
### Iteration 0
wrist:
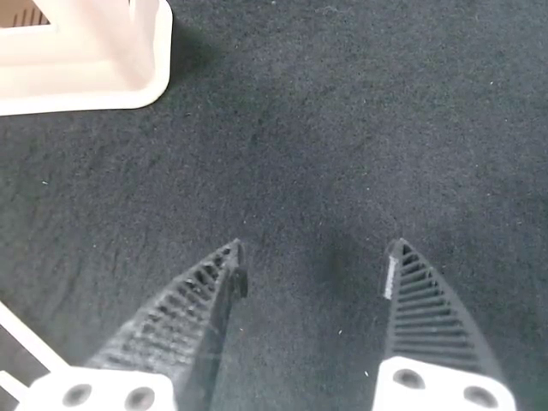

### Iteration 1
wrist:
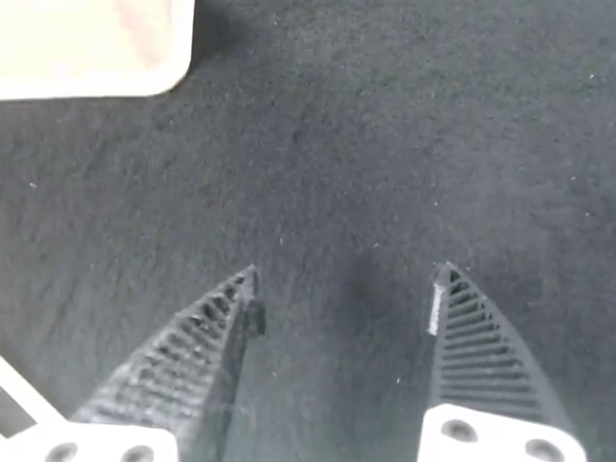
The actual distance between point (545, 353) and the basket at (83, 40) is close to 19 centimetres.
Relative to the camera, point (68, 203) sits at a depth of 17 centimetres.
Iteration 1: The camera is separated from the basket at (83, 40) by 16 centimetres.
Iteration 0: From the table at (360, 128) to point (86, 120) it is 13 centimetres.
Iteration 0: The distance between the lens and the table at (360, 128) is 18 centimetres.
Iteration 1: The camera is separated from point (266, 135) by 18 centimetres.
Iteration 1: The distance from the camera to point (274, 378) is 16 centimetres.
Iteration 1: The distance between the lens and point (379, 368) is 15 centimetres.
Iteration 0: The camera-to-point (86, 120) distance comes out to 19 centimetres.
